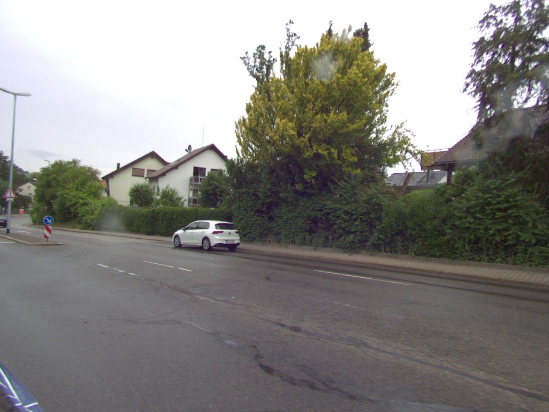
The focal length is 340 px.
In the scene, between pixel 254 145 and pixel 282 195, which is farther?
pixel 254 145

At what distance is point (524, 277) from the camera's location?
9.63 meters

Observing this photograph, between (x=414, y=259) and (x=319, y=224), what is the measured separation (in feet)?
17.4

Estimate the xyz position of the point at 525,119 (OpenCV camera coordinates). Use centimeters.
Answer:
(968, -323, 1320)

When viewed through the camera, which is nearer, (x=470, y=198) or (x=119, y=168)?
(x=470, y=198)

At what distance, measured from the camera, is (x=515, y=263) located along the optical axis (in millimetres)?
11273

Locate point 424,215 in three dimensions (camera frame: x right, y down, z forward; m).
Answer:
(5.84, 0.35, 13.32)

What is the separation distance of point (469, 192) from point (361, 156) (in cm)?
677

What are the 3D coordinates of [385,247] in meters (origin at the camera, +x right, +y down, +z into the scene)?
(4.71, 1.70, 14.52)

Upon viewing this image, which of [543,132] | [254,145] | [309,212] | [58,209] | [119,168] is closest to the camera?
[543,132]

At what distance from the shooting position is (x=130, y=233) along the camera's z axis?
105ft

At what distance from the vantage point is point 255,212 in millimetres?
20473

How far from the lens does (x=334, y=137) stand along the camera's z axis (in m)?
17.6

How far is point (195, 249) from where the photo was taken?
55.9ft

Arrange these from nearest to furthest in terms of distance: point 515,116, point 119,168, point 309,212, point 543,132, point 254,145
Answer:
point 543,132, point 515,116, point 309,212, point 254,145, point 119,168

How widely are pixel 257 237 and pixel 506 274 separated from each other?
12532 mm

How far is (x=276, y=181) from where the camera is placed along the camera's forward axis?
19042mm

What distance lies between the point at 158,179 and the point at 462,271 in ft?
136

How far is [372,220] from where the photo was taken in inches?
593

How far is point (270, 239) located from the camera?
1937cm

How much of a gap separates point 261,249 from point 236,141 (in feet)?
24.0

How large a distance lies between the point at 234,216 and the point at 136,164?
43.6 meters

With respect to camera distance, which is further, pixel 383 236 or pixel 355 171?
pixel 355 171
